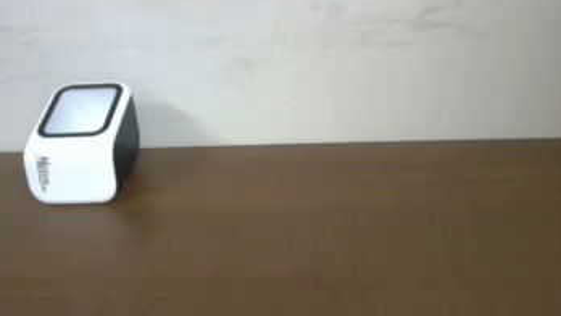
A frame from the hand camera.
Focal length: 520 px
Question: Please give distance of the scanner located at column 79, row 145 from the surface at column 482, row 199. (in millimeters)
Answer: 388 mm.

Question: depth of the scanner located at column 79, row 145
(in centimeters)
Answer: 50.7 cm.

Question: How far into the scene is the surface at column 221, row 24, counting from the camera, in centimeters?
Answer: 58.8 cm.

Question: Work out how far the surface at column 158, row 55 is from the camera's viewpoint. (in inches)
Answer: 23.9 in.

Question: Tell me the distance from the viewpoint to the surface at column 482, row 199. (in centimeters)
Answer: 49.2 cm.

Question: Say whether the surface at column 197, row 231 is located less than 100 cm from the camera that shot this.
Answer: Yep.

